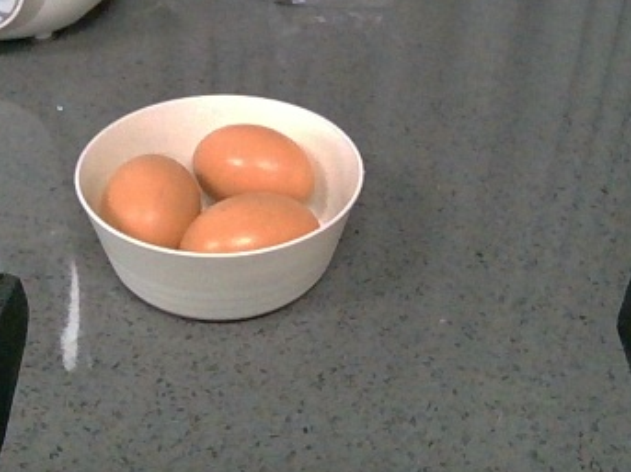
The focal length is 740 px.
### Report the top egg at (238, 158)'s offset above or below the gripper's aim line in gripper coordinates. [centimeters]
10.3 cm down.

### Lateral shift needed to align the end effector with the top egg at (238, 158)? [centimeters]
1.4 cm to the left.

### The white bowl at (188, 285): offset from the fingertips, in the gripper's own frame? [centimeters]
3.1 cm to the left / 11.6 cm down / 13.0 cm forward.

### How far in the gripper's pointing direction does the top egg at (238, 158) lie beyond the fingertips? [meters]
~0.198 m.

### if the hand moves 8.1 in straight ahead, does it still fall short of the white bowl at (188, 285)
No.

